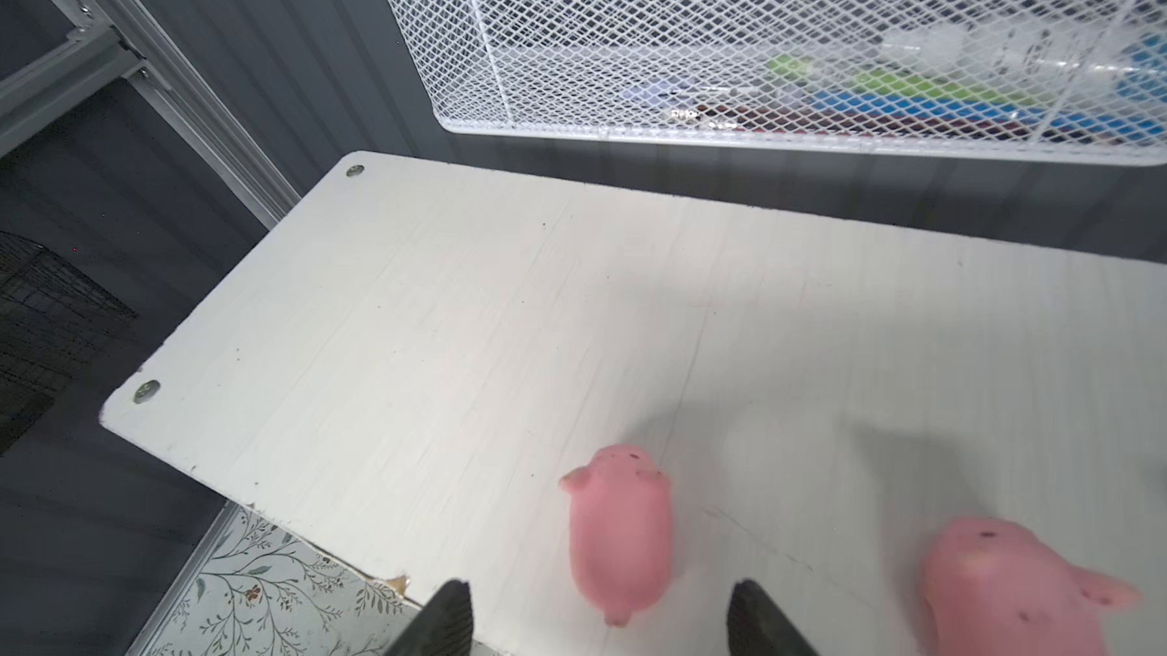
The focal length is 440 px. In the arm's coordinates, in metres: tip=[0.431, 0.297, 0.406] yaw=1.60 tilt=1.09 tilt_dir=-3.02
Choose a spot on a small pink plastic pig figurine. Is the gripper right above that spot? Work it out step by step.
Small pink plastic pig figurine: at (621, 502)
Spot straight below the gripper: (616, 622)
Error right in the image ≈ 0.004 m
Error up in the image ≈ 0.026 m
Image right, in the arm's axes = (cos(yaw), sin(yaw)) = (cos(1.60), sin(1.60)) = (-0.029, 1.000)
Image up, in the arm's axes = (-sin(yaw), cos(yaw)) = (-1.000, -0.029)
Move = error right * image right + error up * image up = 0.004 * (-0.029, 1.000) + 0.026 * (-1.000, -0.029) = (-0.026, 0.003) m
New position = tip + move = (0.431, 0.297) + (-0.026, 0.003) = (0.405, 0.300) m
Length of the move = sqrt((-0.026)^2 + 0.003^2) = 0.026 m
Lined up (within 0.02 m)? 0.026 >= 0.02, so no
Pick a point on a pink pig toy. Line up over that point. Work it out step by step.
Pink pig toy: at (1021, 646)
Spot straight below the gripper: (616, 622)
Error right in the image ≈ 0.091 m
Error up in the image ≈ -0.008 m
Image right, in the arm's axes = (cos(yaw), sin(yaw)) = (cos(1.60), sin(1.60)) = (-0.029, 1.000)
Image up, in the arm's axes = (-sin(yaw), cos(yaw)) = (-1.000, -0.029)
Move = error right * image right + error up * image up = 0.091 * (-0.029, 1.000) + (-0.008) * (-1.000, -0.029) = (0.005, 0.091) m
New position = tip + move = (0.431, 0.297) + (0.005, 0.091) = (0.436, 0.388) m
Length of the move = sqrt(0.005^2 + 0.091^2) = 0.091 m
Lined up before moving (within 0.02 m)? 0.091 >= 0.02, so no
